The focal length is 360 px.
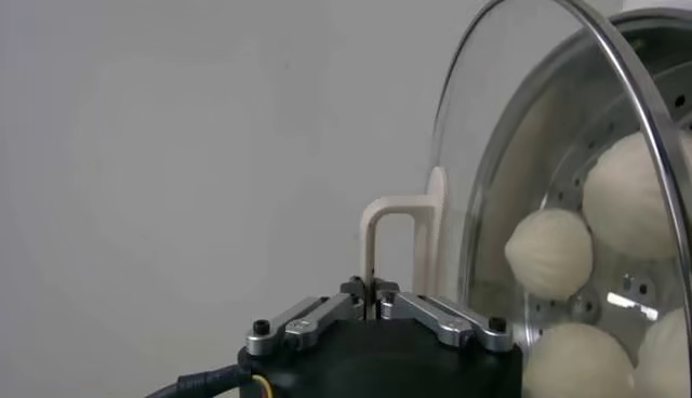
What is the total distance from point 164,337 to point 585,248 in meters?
0.618

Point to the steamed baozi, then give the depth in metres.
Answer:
[548,253], 0.283 metres

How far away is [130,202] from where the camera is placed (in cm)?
55.1

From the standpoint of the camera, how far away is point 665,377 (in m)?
0.163

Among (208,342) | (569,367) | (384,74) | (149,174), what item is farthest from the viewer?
(208,342)

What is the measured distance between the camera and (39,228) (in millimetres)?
563

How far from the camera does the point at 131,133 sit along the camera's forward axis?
53.0 cm

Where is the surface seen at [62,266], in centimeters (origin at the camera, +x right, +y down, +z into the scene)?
(-47.0, 10.5, 57.4)

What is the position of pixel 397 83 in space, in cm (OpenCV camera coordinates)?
(6.7, -16.5, 49.4)

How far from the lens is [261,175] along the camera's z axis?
0.533m

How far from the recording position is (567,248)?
275 millimetres

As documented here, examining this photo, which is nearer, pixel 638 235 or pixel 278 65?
pixel 638 235

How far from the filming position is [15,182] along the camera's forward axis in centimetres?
54.7

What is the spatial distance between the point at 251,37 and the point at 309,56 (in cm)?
8.7

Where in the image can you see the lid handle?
(369, 233)

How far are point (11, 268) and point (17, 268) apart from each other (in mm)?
10

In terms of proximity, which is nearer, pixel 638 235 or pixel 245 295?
pixel 638 235

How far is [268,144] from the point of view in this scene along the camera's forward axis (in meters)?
0.523

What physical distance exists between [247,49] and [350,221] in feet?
0.945
